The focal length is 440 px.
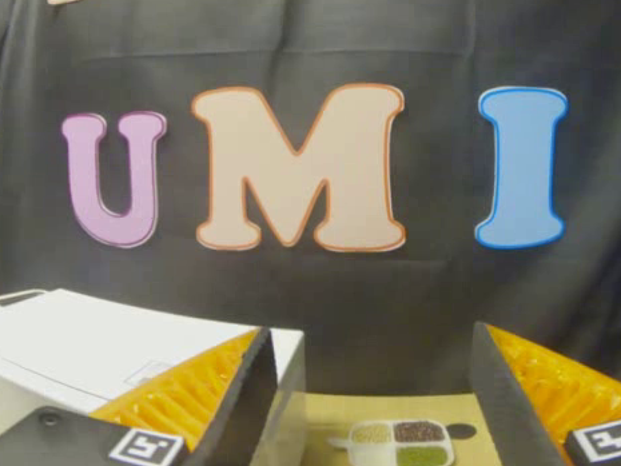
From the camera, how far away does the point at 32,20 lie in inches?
30.61

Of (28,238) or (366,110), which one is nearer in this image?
(366,110)

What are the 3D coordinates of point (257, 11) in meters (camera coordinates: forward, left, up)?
(0.691, 0.112, 0.455)

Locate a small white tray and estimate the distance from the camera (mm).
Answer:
(399, 446), 608 mm

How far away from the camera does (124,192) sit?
807 mm

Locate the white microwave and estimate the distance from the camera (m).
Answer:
[72,350], 0.437 m

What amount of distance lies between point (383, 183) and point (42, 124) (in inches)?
30.04

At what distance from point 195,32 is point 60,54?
356 mm

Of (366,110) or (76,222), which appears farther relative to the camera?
(76,222)

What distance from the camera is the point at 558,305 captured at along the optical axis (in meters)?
0.686

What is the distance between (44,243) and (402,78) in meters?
0.870

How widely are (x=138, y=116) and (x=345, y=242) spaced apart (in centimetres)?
48.1

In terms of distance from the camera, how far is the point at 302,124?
2.340 feet

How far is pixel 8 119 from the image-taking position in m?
0.820

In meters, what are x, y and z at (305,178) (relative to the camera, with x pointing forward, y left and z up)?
(0.728, 0.010, 0.105)

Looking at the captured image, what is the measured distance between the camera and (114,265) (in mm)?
843

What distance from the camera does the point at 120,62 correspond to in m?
0.755

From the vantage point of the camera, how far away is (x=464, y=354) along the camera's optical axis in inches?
29.37
